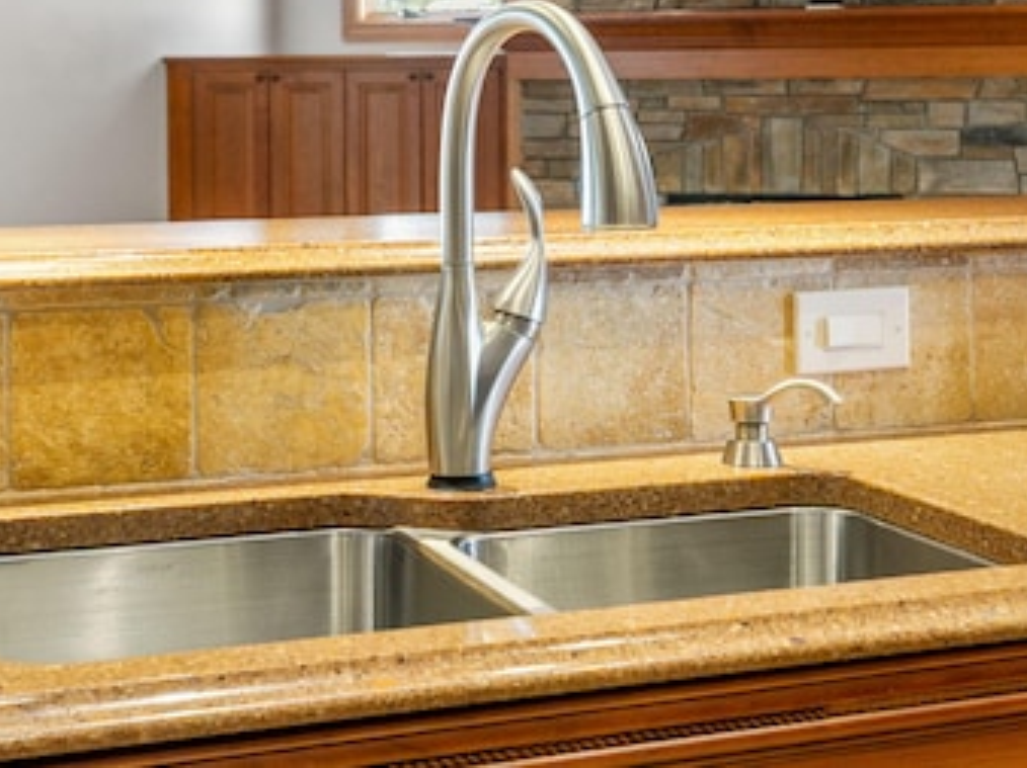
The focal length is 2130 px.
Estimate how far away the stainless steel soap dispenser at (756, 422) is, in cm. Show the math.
Endpoints: (817, 379), (729, 468)
Real size ≈ 11.9 cm
Size in the image = √((817 − 729)² + (468 − 379)²) = 125 px
Distance = focal length × real size / size in the image = 2130 × 11.9 / 125 = 202.8 cm
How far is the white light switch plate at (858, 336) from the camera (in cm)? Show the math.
Endpoints: (792, 330), (911, 330)
Real size ≈ 12.3 cm
Size in the image = 911 − 792 = 119 px
Distance = focal length × real size / size in the image = 2130 × 12.3 / 119 = 220.2 cm
